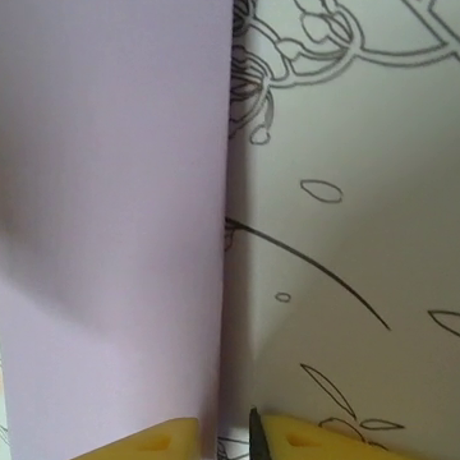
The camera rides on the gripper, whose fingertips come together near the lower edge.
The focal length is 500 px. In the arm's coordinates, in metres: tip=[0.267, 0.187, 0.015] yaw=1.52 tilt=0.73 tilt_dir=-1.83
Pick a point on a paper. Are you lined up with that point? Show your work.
Paper: at (427, 235)
Where the gripper would land if lowered vertically: (246, 424)
Error right in the picture ~ 0.031 m
Error up in the picture ~ 0.044 m
Picture right, in the arm's axes = (cos(yaw), sin(yaw)) = (cos(1.52), sin(1.52)) = (0.051, 0.999)
Picture up, in the arm's axes = (-sin(yaw), cos(yaw)) = (-0.999, 0.051)
Move = error right * picture right + error up * picture up = 0.031 * (0.051, 0.999) + 0.044 * (-0.999, 0.051) = (-0.042, 0.033) m
New position = tip + move = (0.267, 0.187) + (-0.042, 0.033) = (0.225, 0.220) m
Length of the move = sqrt((-0.042)**2 + 0.033**2) = 0.053 m
Lined up (within 0.02 m)? 0.053 >= 0.02, so no
